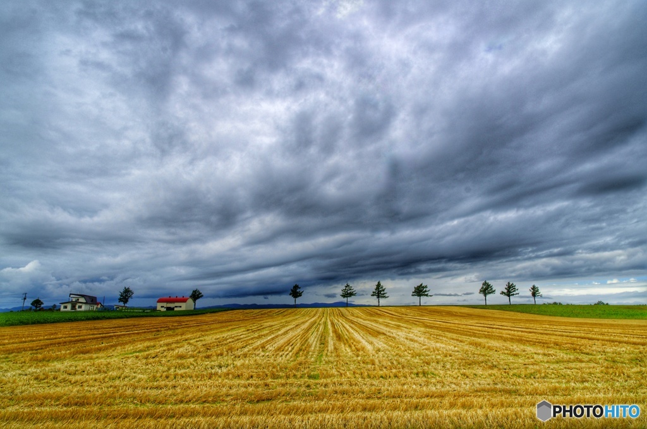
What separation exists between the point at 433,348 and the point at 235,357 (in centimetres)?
1250

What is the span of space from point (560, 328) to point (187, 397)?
37449 millimetres

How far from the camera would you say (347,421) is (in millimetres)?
7863

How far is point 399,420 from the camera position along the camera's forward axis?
25.8ft

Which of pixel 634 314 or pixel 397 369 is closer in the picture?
pixel 397 369

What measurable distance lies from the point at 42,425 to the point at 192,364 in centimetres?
773

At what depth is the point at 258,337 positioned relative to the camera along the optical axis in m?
25.6

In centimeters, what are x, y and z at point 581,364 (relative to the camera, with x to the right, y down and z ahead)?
(1256, 730, 1427)

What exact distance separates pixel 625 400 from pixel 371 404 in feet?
25.9

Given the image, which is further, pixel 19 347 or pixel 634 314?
pixel 634 314

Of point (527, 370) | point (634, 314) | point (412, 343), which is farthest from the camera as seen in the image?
point (634, 314)

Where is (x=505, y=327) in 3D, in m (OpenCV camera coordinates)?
(20.62, 12.81, 33.31)

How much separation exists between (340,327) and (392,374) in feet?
77.6

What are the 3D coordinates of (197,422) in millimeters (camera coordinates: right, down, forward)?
(-3353, 5538, 7805)

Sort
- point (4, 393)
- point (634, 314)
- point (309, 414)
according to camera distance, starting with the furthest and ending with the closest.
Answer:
point (634, 314), point (4, 393), point (309, 414)

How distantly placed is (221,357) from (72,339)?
16238 mm

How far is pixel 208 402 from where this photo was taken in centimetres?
953

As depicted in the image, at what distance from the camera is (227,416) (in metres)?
8.35

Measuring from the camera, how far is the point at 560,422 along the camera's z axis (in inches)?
299

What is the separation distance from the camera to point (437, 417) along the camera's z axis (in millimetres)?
7984

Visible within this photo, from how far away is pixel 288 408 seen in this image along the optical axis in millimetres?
8836

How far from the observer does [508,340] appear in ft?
74.2

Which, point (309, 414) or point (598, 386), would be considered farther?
point (598, 386)
